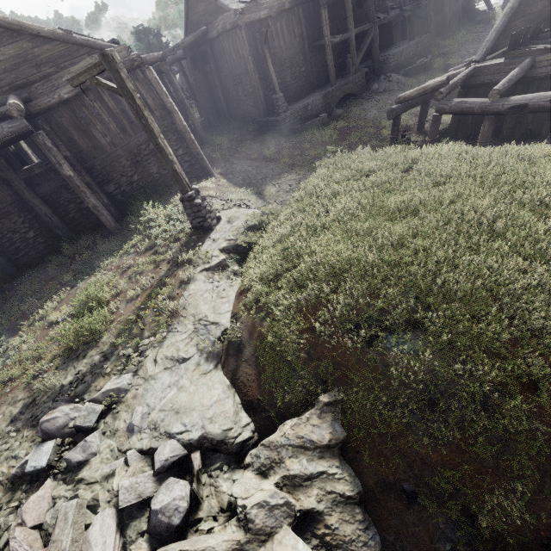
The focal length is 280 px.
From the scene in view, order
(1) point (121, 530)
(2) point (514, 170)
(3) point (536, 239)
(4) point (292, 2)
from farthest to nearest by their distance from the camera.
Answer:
(4) point (292, 2)
(2) point (514, 170)
(3) point (536, 239)
(1) point (121, 530)

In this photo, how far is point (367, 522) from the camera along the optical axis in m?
3.59

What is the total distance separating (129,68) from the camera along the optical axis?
11.2 m

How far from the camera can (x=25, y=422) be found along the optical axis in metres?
5.27

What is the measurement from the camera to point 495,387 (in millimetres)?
3375

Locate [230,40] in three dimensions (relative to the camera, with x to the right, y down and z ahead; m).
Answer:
(-3.06, -15.92, 18.62)

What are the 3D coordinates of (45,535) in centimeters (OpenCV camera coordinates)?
(-319, 361, 381)

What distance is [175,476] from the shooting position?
4.16 meters

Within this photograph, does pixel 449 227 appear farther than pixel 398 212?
No

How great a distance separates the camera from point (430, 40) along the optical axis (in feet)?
74.6

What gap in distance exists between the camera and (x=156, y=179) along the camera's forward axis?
13367 mm

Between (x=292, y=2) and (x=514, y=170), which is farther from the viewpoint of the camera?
(x=292, y=2)

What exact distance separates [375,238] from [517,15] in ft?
55.2

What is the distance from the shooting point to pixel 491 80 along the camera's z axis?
12.0 m

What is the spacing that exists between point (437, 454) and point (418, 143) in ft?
51.6

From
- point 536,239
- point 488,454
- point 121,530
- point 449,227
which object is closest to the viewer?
point 488,454

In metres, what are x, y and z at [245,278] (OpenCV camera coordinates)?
(-0.68, 0.07, 6.35)

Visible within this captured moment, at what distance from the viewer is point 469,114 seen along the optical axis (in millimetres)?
11492

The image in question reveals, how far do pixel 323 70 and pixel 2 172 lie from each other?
71.8ft

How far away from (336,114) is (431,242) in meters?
18.4

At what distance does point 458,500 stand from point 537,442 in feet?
3.67

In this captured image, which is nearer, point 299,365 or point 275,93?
point 299,365

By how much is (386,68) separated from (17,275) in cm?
2766
